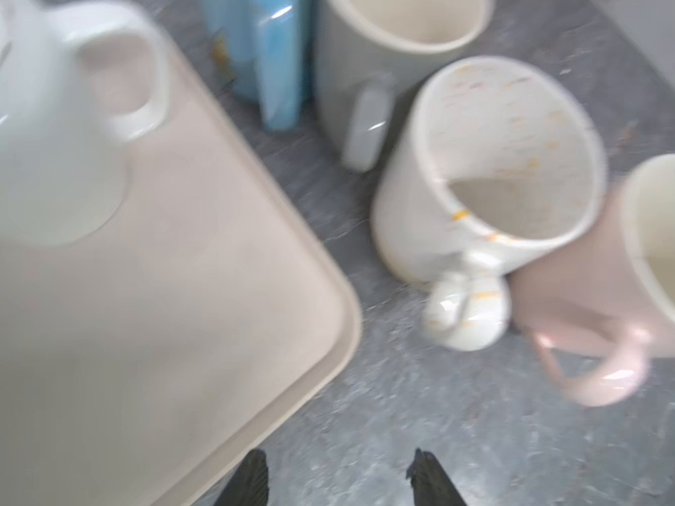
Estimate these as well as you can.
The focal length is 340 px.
- If the pink mug at (594,304) slid straight away from the gripper, which way would it move across this image, left or right?
- right
- If the white mug at (492,184) were stacked directly on top of the pink mug at (594,304), which way would the white mug at (492,184) have to shift sideways in the image: right or left?
- right
- Would the white mug at (492,184) be right of centre in a horizontally flipped copy of this image?
- no
